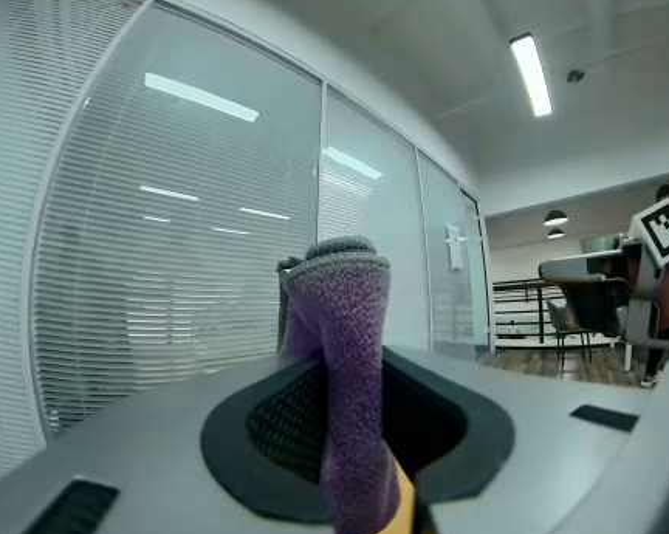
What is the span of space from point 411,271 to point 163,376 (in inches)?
60.76

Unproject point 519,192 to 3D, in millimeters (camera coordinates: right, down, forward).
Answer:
(2768, -1031, 2792)

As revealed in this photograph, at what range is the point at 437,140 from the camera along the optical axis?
231.5cm

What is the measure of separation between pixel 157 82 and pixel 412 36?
2459 millimetres

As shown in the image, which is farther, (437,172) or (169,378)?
(437,172)

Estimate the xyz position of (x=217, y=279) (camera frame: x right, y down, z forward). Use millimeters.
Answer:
(-432, 54, 832)

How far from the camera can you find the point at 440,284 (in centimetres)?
198.5

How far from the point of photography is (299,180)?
1.09 meters

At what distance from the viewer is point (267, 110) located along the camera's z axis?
967 mm

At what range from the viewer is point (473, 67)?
6.134 ft

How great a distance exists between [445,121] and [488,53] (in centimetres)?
106.6

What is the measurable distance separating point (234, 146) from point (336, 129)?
0.68m

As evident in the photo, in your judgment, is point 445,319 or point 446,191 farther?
point 446,191

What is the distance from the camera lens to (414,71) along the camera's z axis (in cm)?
208.9

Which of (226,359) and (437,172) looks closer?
(226,359)

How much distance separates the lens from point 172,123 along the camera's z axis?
695 millimetres

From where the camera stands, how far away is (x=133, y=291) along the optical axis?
640 millimetres
